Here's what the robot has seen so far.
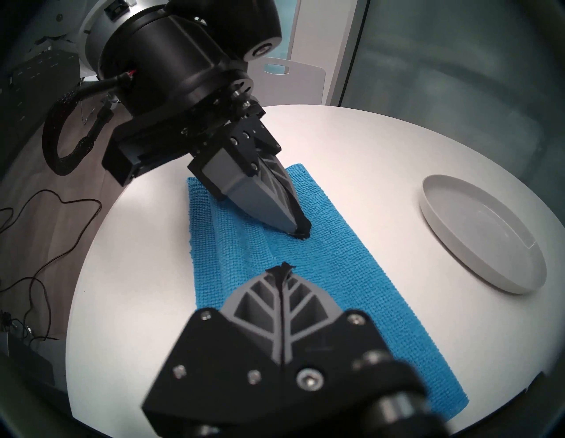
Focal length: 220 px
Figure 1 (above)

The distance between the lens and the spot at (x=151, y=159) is 10 cm.
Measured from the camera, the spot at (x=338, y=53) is 97 cm away.
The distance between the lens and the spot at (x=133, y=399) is 7 cm.
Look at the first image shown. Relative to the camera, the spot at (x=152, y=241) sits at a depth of 14 cm.
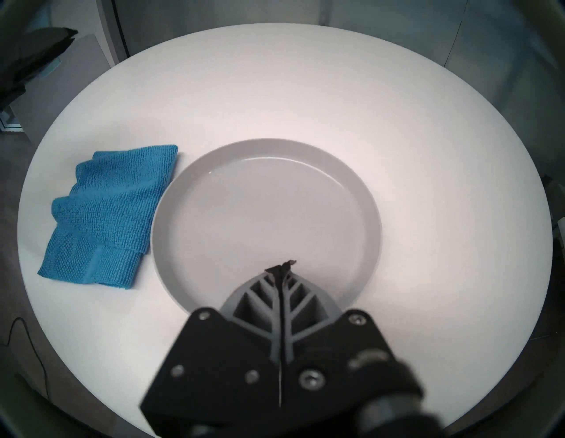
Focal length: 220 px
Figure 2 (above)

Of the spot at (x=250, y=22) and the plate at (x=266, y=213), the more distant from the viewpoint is the spot at (x=250, y=22).
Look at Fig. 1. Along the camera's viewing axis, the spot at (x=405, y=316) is 12 cm out.
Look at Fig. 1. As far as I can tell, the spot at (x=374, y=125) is 47 cm from the camera.
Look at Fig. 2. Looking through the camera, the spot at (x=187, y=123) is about 27 cm away.
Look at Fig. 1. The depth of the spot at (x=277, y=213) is 15 cm.
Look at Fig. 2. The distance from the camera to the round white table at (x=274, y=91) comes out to 32 cm.
